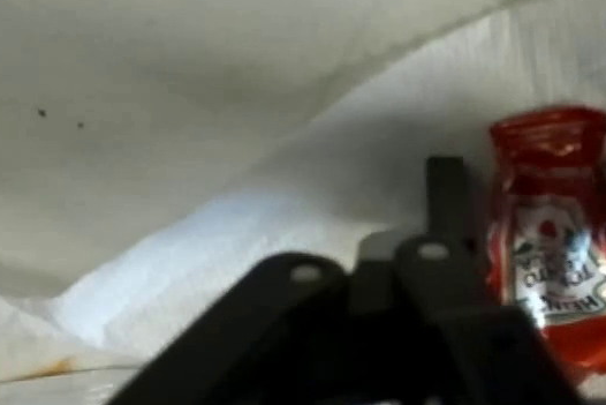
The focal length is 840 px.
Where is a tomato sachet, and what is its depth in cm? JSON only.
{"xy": [557, 259], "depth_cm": 16.5}
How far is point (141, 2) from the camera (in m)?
0.159
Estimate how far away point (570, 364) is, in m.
0.172
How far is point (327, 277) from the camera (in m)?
0.118
